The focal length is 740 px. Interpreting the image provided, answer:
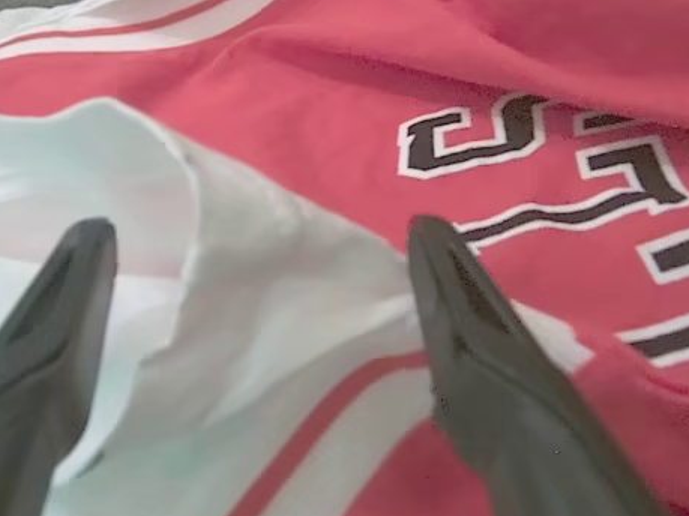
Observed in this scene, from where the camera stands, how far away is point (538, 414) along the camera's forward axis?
7.5 centimetres

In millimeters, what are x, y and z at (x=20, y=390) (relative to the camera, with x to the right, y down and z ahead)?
(-32, 13, 71)

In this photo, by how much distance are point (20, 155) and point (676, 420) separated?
101 millimetres

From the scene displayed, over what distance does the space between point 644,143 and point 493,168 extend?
35 millimetres

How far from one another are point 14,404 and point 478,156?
122 mm

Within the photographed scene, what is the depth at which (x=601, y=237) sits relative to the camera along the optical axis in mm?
149

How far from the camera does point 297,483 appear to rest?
107 millimetres

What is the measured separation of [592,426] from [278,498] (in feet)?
0.162

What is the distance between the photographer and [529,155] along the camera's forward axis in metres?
0.168

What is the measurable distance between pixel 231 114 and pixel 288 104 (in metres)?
0.015

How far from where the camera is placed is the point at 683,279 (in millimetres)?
144

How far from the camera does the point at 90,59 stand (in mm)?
193

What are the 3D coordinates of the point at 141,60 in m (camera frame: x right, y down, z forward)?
(-0.056, -0.055, 0.195)

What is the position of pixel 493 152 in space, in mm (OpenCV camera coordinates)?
(33, -24, 169)

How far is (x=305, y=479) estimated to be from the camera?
0.108m

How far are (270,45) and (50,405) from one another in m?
0.142

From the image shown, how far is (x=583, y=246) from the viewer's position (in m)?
0.147

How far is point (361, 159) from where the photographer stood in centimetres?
16.8
